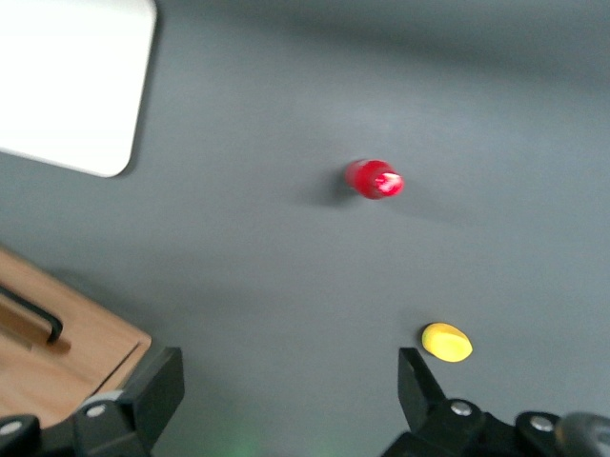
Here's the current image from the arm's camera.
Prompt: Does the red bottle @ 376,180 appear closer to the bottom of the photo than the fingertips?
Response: No.

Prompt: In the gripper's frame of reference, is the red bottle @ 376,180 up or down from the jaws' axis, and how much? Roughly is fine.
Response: It's 7cm up.

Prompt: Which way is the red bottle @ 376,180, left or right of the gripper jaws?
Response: Confirmed: right.

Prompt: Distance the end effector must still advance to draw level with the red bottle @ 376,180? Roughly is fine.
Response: Roughly 28cm.

